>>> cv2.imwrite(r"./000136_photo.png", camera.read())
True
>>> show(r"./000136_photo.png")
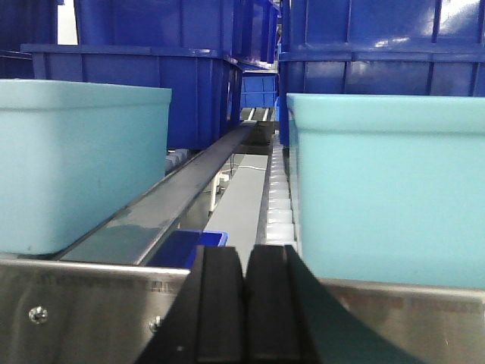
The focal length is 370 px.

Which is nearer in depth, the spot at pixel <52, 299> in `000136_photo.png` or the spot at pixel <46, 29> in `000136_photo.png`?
spot at pixel <52, 299> in `000136_photo.png`

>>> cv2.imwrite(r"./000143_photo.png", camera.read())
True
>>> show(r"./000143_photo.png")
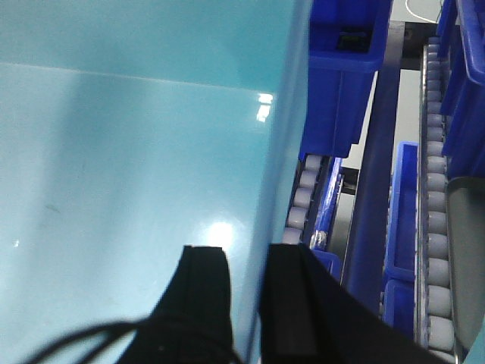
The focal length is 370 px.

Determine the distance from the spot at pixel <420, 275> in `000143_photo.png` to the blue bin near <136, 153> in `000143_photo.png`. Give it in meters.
0.384

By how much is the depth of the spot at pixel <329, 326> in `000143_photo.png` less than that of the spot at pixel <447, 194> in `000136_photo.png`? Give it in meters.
0.146

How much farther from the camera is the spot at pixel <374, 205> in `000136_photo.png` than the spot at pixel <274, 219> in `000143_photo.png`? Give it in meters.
0.088

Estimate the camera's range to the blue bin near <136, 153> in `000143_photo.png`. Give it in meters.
0.218

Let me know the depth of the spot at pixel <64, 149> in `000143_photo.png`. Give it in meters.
0.224

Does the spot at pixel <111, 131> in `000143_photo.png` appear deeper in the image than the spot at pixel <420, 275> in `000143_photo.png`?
no

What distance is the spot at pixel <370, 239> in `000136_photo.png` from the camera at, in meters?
0.233

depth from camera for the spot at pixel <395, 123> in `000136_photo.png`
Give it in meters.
0.213

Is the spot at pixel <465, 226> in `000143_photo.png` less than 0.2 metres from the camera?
no

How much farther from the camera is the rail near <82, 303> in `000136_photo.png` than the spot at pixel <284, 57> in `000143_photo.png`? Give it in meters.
0.065

